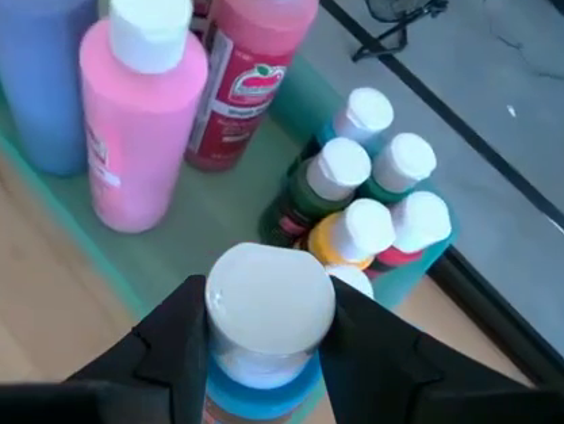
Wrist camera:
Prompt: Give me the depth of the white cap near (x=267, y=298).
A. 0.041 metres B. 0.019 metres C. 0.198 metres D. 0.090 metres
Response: D.

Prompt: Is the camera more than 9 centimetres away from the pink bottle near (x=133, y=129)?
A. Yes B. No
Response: A.

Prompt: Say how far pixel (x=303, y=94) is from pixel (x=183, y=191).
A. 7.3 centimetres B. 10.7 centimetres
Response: B.

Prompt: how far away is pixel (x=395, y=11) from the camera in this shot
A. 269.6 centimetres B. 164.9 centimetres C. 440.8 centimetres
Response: B.

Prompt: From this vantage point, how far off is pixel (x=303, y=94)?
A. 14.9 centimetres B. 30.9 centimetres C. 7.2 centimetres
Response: B.

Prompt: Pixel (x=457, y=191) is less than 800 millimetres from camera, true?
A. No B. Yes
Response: A.

